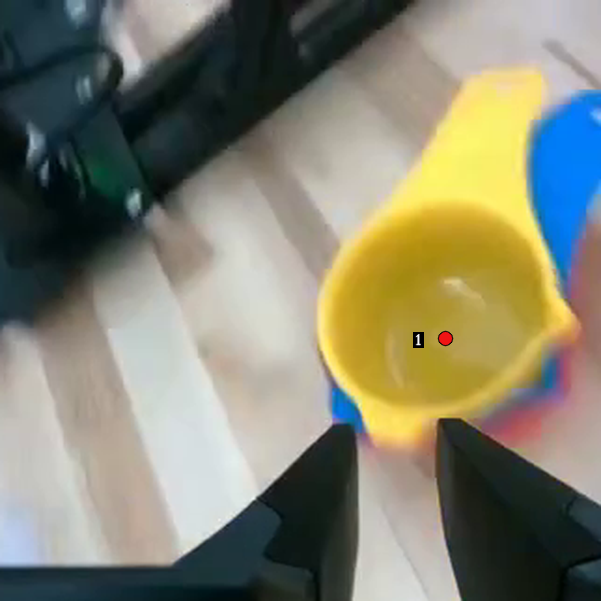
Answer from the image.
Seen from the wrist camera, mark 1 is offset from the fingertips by 1.3 inches to the right.
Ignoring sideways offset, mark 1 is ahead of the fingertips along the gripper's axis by 5.2 inches.
